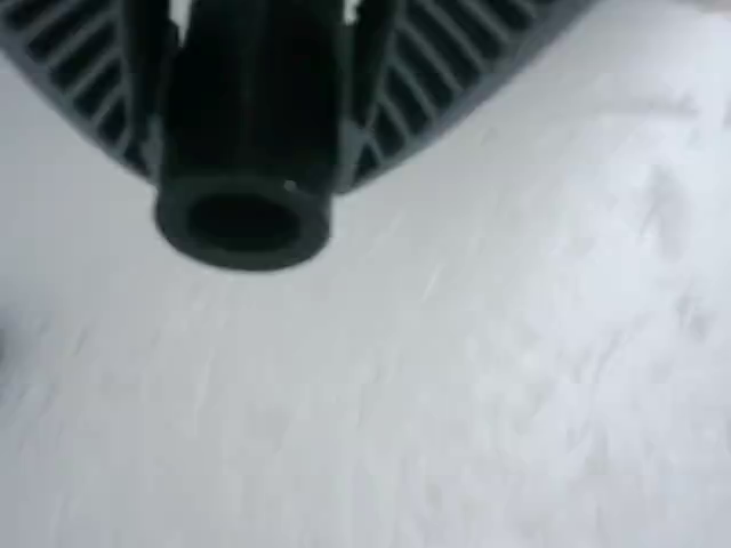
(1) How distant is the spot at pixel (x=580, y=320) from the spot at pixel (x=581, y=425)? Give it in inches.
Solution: Roughly 2.3 inches in a straight line.
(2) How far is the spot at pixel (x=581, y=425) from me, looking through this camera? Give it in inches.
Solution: 10.8 inches.
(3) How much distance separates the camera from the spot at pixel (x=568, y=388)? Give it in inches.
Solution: 10.7 inches, roughly.
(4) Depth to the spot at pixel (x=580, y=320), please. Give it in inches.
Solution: The spot at pixel (x=580, y=320) sits about 10.5 inches away.
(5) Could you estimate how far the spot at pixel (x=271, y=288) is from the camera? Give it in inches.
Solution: I'd estimate 10.7 inches.
